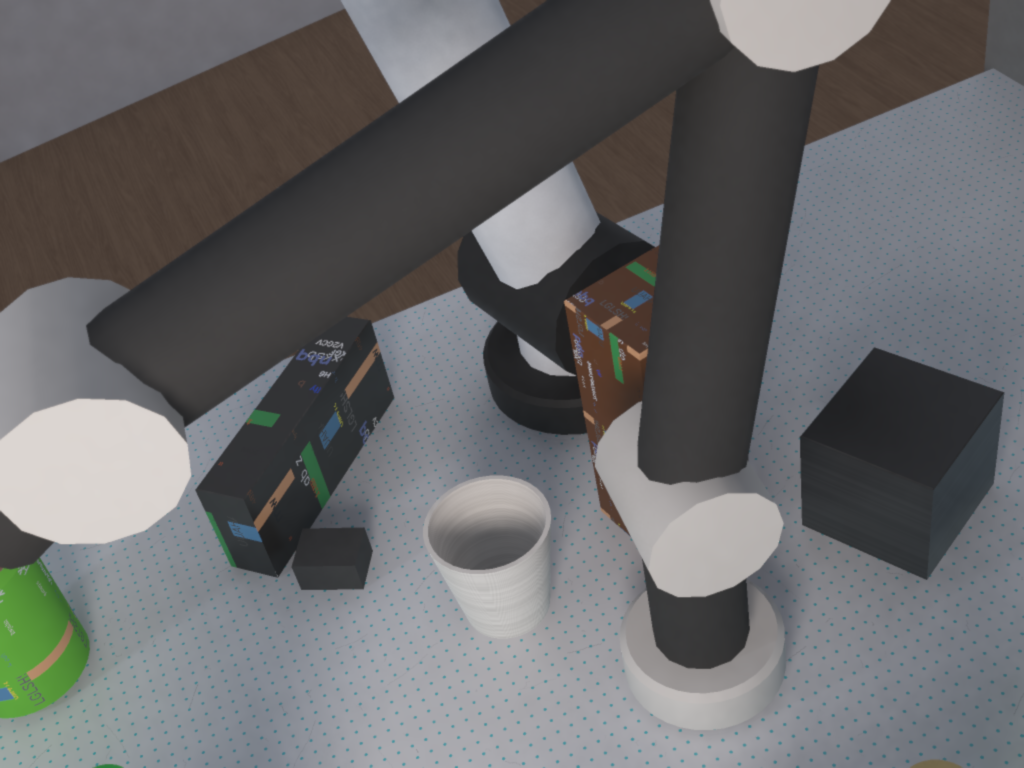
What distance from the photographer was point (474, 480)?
839mm

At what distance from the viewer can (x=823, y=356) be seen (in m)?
0.98

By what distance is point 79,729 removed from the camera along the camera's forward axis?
2.773ft

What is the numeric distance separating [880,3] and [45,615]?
612 millimetres

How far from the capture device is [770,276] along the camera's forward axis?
0.59 m

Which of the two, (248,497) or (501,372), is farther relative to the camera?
(501,372)

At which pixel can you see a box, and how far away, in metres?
(296, 447), 0.907 metres

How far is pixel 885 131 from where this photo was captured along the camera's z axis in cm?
118.3

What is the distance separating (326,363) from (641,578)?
0.27 metres

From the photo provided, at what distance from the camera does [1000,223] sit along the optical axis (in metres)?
1.06

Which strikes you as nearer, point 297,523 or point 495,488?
point 495,488

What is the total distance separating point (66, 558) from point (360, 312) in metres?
1.59

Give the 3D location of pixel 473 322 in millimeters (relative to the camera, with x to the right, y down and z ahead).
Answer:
(-31, -50, 1080)

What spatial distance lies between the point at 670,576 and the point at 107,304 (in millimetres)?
311

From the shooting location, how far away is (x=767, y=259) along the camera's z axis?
583 millimetres

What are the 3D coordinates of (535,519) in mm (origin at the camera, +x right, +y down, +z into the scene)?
(15, 85, 837)

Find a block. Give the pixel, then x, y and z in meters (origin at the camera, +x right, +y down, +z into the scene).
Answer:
[332, 558], at (-0.119, 0.116, 0.883)

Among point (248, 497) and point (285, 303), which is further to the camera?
point (248, 497)

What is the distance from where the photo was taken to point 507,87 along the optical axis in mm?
494
